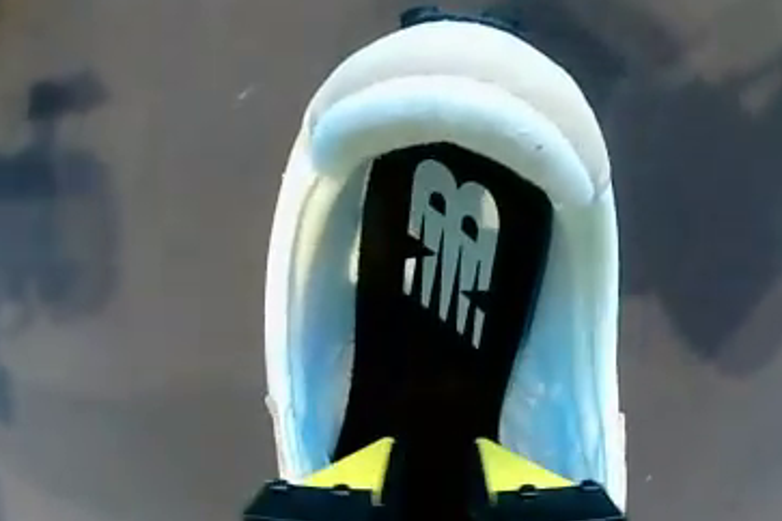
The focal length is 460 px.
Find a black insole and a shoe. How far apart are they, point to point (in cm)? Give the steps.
Black insole: pixel (453, 229), depth ~ 13.4 cm
Shoe: pixel (442, 285), depth ~ 14.1 cm
Offset across the image ~ 1.7 cm
Depth offset = 14.1 - 13.4 = 0.7 cm
Distance = sqrt(offset across the image**2 + depth offset**2) = sqrt(1.7**2 + 0.7**2) = 1.8 cm
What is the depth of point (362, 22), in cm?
15.8
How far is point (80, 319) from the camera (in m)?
0.200
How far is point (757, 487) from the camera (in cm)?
22.3
